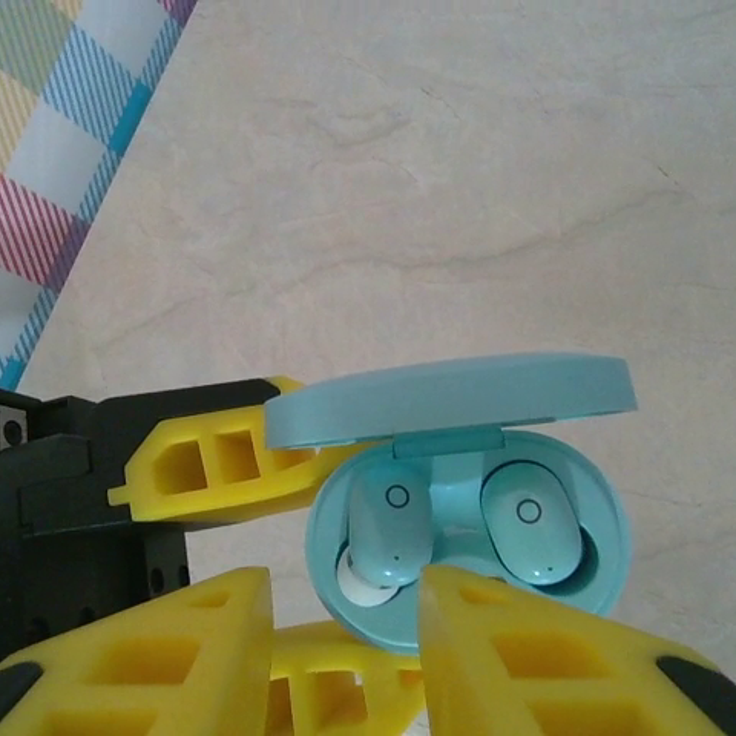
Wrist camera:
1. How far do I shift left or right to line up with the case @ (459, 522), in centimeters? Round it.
That's 2 centimeters to the right.
